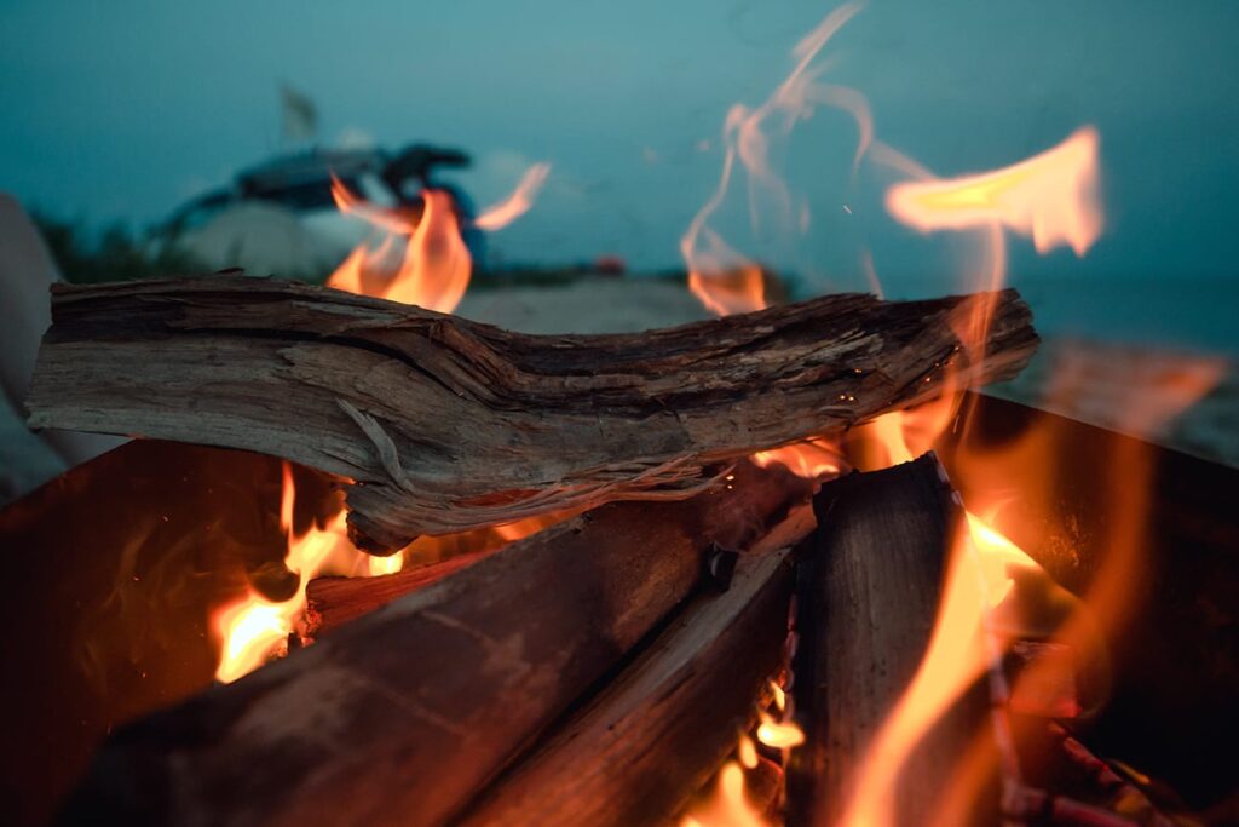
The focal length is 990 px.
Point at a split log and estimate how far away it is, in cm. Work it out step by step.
Location: (488, 389)
Opposite edges: (35, 389), (1009, 373)
Apparent span = √((1009 - 35)² + (389 - 373)²) = 974 px
Actual span ≈ 35.0 cm
Depth = focal length · actual span / apparent span = 990 · 35.0 / 974 = 35.6 cm
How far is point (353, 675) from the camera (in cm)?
26.0
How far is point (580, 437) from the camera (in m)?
0.370
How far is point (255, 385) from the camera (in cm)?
34.8
